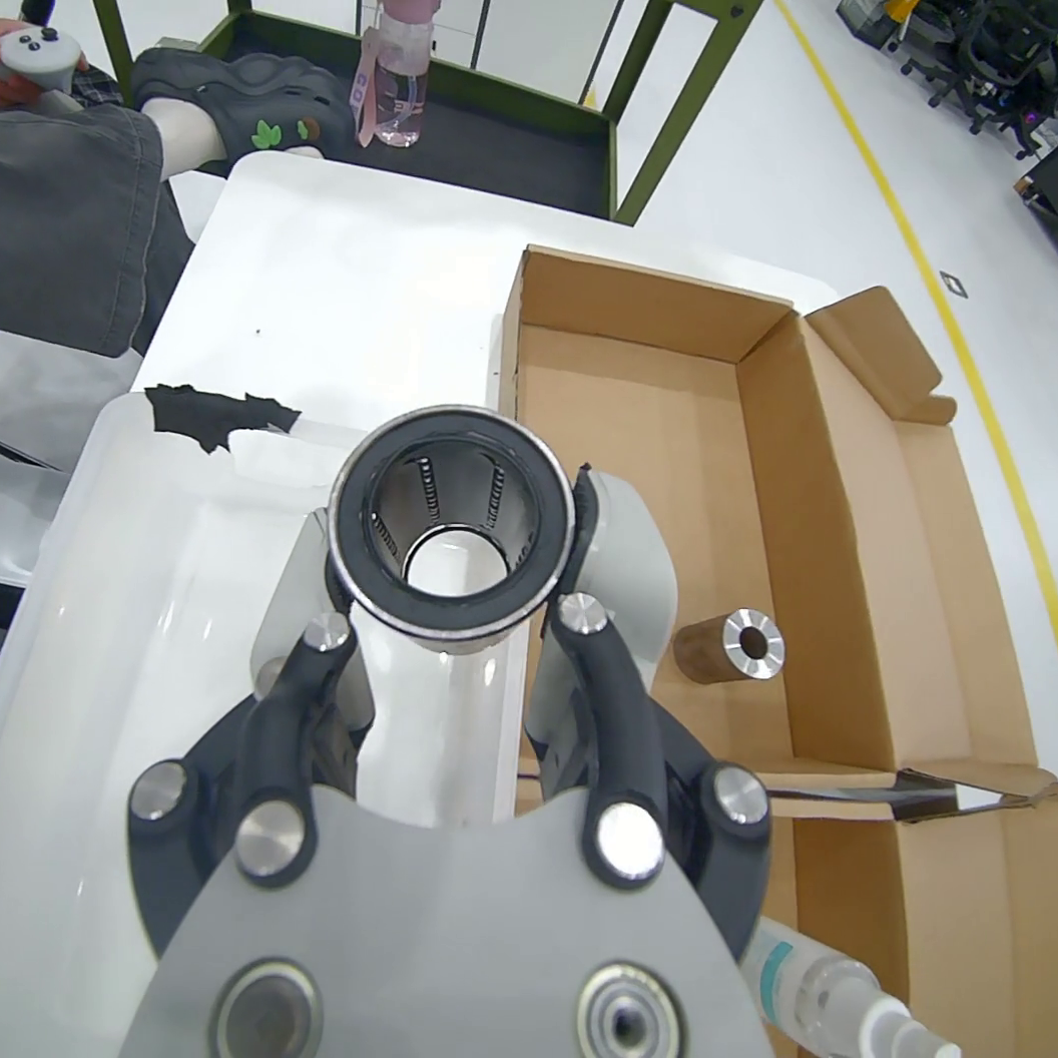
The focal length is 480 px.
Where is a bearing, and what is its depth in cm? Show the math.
Location: (448, 616)
Opposite edges: (341, 467), (558, 581)
Size in pixels = √((558 - 341)² + (581 - 467)²) = 245 px
Actual size ≈ 5.5 cm
Distance from the camera = focal length · actual size / size in pixels = 480 · 5.5 / 245 = 10.8 cm
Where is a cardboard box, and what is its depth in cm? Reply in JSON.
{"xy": [638, 420], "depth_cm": 36.4}
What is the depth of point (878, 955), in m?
0.21
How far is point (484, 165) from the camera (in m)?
0.73
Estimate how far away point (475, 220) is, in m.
0.42
